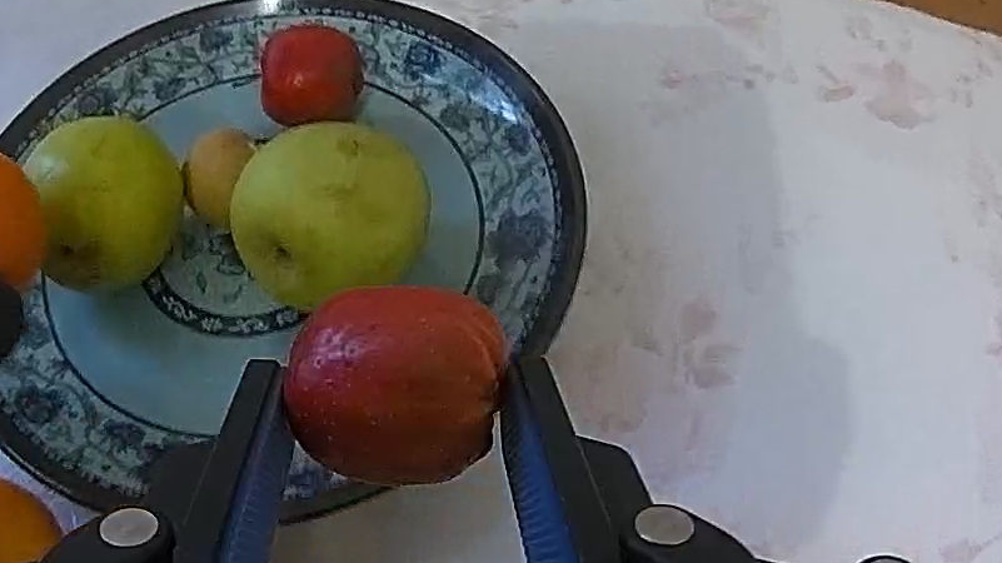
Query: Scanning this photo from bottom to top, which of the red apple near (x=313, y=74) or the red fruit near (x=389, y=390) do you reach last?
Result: the red apple
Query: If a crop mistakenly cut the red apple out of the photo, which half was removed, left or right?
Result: left
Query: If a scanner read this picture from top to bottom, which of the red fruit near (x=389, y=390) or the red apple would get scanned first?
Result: the red apple
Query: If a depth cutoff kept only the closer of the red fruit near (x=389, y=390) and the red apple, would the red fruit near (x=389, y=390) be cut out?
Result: no
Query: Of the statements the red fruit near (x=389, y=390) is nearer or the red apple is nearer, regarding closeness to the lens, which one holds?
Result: the red fruit is nearer
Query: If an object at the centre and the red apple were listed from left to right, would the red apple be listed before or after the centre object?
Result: before
